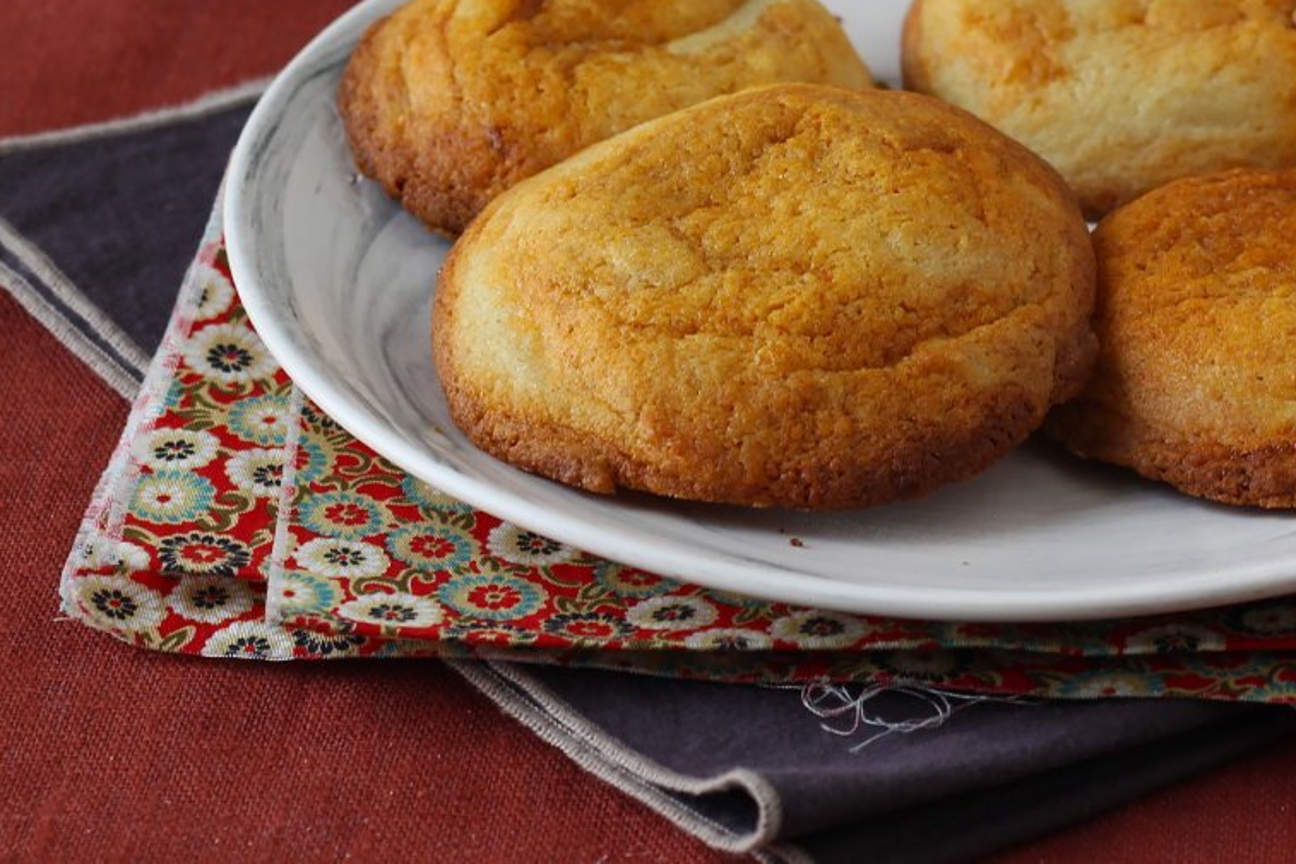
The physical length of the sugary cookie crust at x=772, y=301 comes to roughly 8.8 cm.
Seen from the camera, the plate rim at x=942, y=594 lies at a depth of 44.0 cm.
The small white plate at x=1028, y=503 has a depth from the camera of 47.7 cm.
